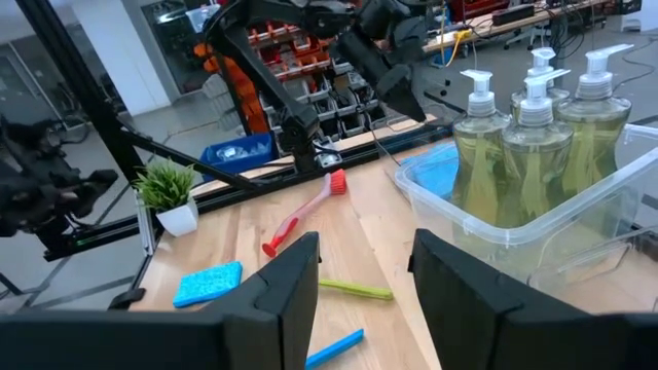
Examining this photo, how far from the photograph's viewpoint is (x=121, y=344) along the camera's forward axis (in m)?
0.035

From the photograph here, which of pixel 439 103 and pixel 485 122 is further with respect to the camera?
pixel 439 103

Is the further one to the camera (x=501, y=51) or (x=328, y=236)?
(x=501, y=51)

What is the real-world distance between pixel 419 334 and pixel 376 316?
5.9 cm

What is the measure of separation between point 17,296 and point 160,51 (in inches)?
148.73

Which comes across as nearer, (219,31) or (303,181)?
(219,31)

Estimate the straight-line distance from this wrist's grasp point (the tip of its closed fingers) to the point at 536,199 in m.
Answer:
0.309

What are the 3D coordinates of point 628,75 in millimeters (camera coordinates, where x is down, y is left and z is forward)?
(-940, -2526, 2763)

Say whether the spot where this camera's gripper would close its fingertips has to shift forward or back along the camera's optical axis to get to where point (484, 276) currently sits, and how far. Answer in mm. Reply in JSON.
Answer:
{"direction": "back", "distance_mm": 38}

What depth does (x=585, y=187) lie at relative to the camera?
0.362 metres

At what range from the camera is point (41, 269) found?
2423mm

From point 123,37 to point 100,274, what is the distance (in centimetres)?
374.9

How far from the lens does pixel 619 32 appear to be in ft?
12.115

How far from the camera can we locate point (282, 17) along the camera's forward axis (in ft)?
2.041

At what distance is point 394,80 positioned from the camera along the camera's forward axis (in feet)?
1.726

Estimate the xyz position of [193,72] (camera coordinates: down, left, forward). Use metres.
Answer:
(-1.750, 2.093, 5.036)

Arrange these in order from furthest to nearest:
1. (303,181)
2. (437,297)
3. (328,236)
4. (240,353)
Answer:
1. (303,181)
2. (328,236)
3. (437,297)
4. (240,353)

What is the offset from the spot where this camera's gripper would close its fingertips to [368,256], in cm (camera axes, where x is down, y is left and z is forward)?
(9.2, -5.0, 41.4)

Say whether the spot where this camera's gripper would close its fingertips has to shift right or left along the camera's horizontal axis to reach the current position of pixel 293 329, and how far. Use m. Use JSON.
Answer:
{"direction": "left", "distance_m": 0.018}

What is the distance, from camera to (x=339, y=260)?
0.532 m

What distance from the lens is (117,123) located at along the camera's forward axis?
660 mm

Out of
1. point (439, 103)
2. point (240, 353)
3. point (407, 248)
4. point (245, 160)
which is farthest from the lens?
point (439, 103)

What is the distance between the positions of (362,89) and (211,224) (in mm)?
1867

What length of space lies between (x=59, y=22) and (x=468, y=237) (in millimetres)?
750

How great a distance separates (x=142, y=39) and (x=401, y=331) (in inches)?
216.14

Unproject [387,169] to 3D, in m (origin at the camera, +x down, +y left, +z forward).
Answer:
(-0.039, -0.128, 0.743)

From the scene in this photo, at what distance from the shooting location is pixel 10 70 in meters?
4.279
